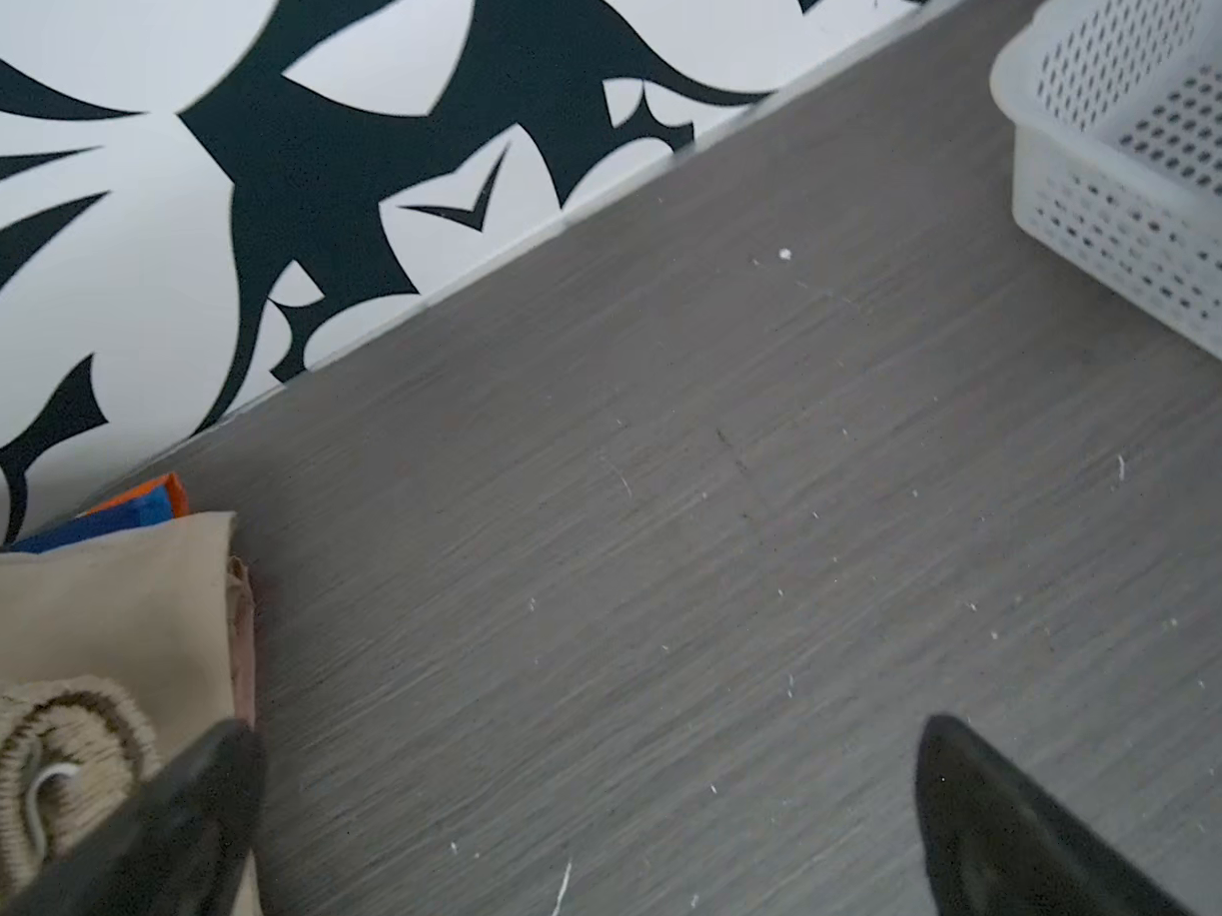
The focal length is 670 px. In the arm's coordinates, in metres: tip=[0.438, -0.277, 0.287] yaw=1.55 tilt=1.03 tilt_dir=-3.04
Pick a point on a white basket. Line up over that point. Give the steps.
White basket: at (1050, 119)
Going straight down, the gripper lands at: (684, 806)
Offset right in the image ≈ 0.209 m
Offset up in the image ≈ 0.268 m
Image right, in the arm's axes = (cos(yaw), sin(yaw)) = (cos(1.55), sin(1.55)) = (0.021, 1.000)
Image up, in the arm's axes = (-sin(yaw), cos(yaw)) = (-1.000, 0.021)
Move = offset right × image right + offset up × image up = 0.209 × (0.021, 1.000) + 0.268 × (-1.000, 0.021) = (-0.264, 0.215) m
New position = tip + move = (0.438, -0.277) + (-0.264, 0.215) = (0.174, -0.062) m
Length of the move = √((-0.264)² + 0.215²) = 0.340 m
Lined up to begin with (within 0.02 m)? 0.340 ≥ 0.02, so no
